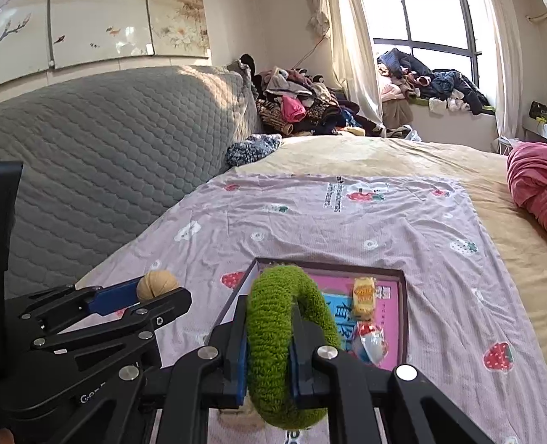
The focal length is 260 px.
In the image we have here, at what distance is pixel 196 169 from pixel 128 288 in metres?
1.03

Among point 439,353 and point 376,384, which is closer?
point 376,384

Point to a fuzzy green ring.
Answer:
(286, 342)

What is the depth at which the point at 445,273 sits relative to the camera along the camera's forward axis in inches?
17.22

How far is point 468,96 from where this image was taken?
1.90 metres

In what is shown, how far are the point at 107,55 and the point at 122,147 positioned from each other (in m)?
0.55

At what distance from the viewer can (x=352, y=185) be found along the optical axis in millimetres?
846

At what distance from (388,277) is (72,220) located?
32.28 inches

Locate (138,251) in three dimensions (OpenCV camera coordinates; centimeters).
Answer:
(-36.8, 7.8, 63.3)

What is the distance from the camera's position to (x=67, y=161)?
1.860ft

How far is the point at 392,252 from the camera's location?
519 millimetres

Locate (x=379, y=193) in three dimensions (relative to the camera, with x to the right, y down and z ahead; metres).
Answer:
(0.340, -0.093, 0.782)

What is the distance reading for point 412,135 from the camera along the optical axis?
1971mm

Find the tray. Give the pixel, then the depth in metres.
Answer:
(403, 308), 0.380 metres

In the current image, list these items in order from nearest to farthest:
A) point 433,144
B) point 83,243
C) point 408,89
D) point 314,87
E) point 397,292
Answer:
point 397,292
point 83,243
point 433,144
point 314,87
point 408,89

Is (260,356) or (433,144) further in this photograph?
(433,144)

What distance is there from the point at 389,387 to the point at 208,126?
4.345 ft

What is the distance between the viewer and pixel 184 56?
131.1 cm

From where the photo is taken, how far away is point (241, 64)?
5.383ft
